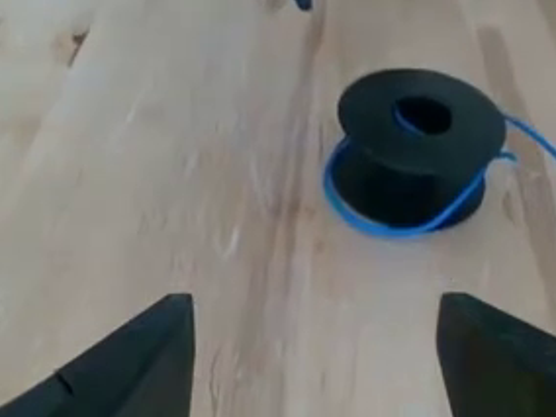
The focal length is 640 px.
Prompt: Not the length, the width: how wide is the small black spool?
[A] 13.3cm [B] 7.0cm
Response: [B] 7.0cm

Prompt: how far away is the small black spool from the camera in this shot
[A] 13.9cm [B] 7.3cm [C] 26.6cm [D] 3.8cm
Response: [C] 26.6cm

